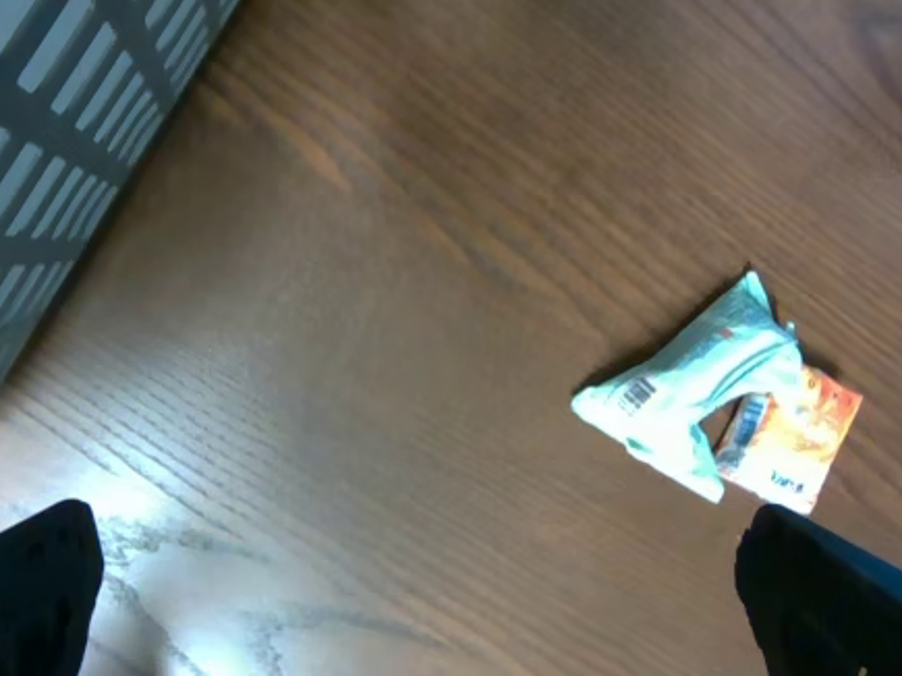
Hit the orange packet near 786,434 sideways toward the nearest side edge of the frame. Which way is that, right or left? right
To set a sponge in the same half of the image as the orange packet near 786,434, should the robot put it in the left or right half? right
